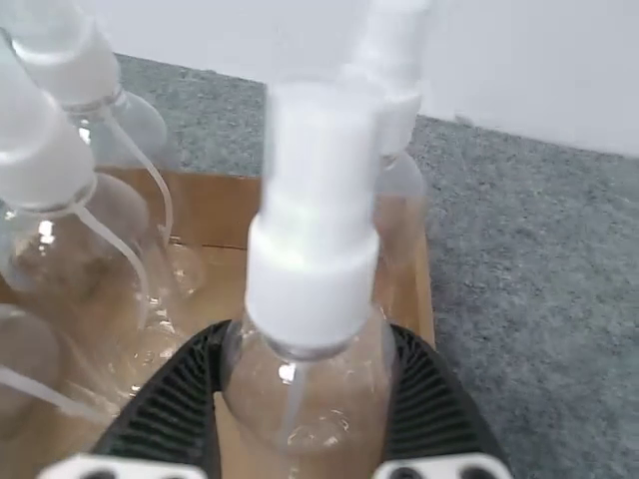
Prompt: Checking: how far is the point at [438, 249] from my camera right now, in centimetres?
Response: 24.8 centimetres

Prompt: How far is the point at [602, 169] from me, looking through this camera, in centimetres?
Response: 30.3 centimetres

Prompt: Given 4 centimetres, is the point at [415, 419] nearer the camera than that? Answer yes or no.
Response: no

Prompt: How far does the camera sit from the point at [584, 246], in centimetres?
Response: 25.6 centimetres

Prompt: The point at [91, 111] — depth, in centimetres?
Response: 13.6 centimetres

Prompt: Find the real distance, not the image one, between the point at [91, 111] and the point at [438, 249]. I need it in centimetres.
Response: 17.9 centimetres

